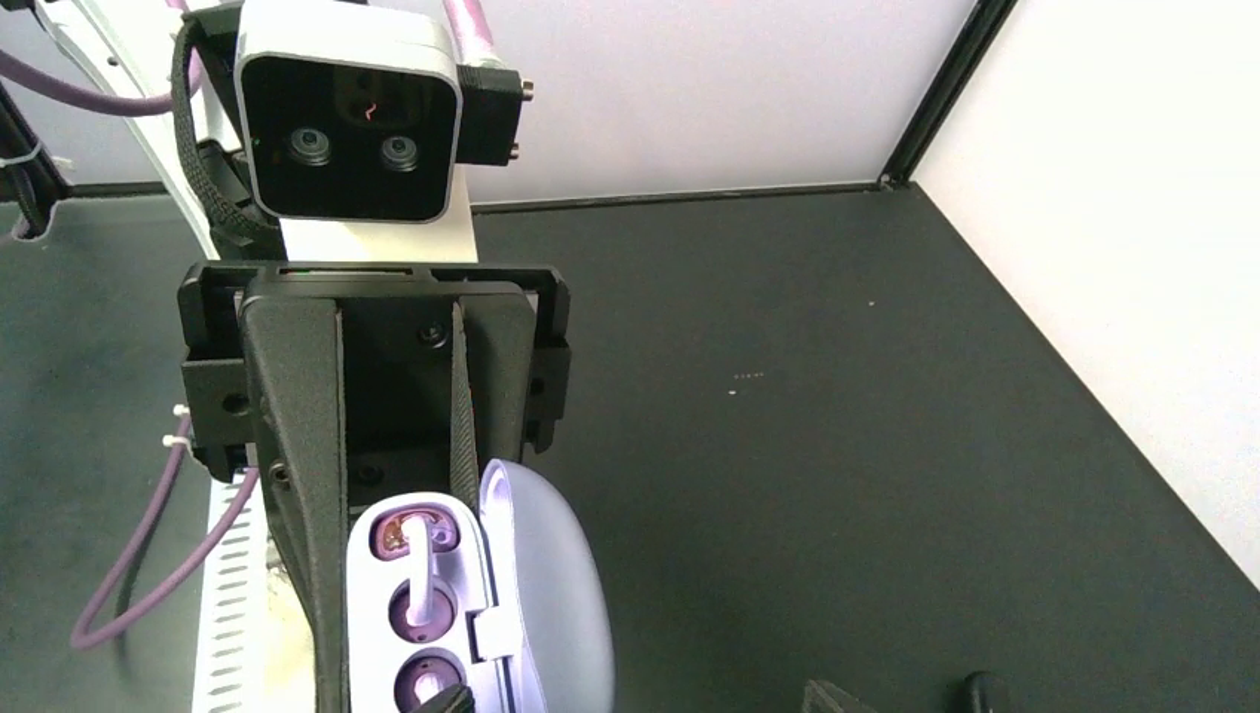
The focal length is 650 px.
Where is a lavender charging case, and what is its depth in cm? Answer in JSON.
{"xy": [513, 639], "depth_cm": 11.0}
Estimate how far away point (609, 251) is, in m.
0.70
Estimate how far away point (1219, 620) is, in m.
0.54
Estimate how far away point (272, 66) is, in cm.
12.3
